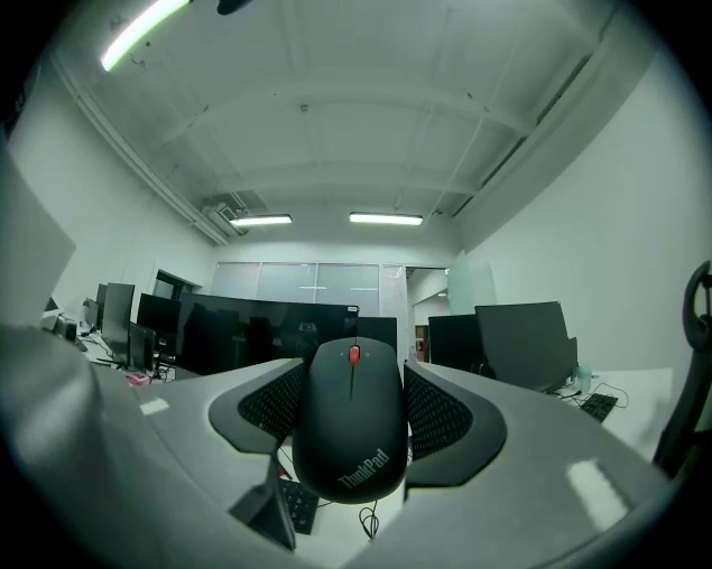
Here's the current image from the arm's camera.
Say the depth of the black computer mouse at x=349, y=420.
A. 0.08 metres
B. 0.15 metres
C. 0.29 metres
A

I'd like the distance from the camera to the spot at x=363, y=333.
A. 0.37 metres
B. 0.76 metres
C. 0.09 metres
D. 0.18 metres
B

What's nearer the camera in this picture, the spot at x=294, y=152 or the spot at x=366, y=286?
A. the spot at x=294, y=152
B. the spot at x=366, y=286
A

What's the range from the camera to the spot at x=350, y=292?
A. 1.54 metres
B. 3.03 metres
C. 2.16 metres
B

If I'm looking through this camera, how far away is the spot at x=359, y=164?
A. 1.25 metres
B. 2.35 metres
B

